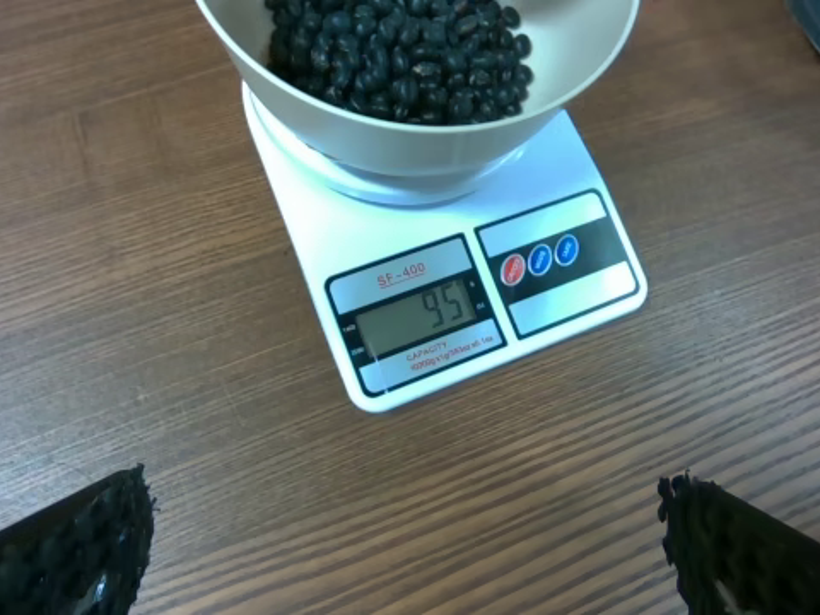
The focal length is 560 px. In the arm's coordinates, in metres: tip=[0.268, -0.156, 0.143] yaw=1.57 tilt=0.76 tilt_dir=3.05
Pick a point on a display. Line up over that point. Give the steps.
Display: pixel (417, 316)
Going straight down, the gripper lands at: (385, 491)
Gap right in the picture ≈ 0.011 m
Gap up in the picture ≈ 0.074 m
Picture right, in the arm's axes = (cos(yaw), sin(yaw)) = (cos(1.57), sin(1.57)) = (0.001, 1.000)
Picture up, in the arm's axes = (-sin(yaw), cos(yaw)) = (-1.000, 0.001)
Move = gap right × picture right + gap up × picture up = 0.011 × (0.001, 1.000) + 0.074 × (-1.000, 0.001) = (-0.074, 0.011) m
Goal = tip + move = (0.268, -0.156) + (-0.074, 0.011) = (0.194, -0.145) m
Distance to move = √((-0.074)² + 0.011²) = 0.075 m
Lined up to begin with (within 0.02 m)? 0.075 ≥ 0.02, so no
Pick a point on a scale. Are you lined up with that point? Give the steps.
Scale: pixel (337, 241)
Going straight down, the gripper lands at: (385, 491)
Gap right in the picture ≈ -0.026 m
Gap up in the picture ≈ 0.105 m
Picture right, in the arm's axes = (cos(yaw), sin(yaw)) = (cos(1.57), sin(1.57)) = (0.001, 1.000)
Picture up, in the arm's axes = (-sin(yaw), cos(yaw)) = (-1.000, 0.001)
Move = gap right × picture right + gap up × picture up = -0.026 × (0.001, 1.000) + 0.105 × (-1.000, 0.001) = (-0.105, -0.026) m
Goal = tip + move = (0.268, -0.156) + (-0.105, -0.026) = (0.163, -0.182) m
Distance to move = √((-0.105)² + (-0.026)²) = 0.108 m
Lined up (within 0.02 m)? 0.108 ≥ 0.02, so no
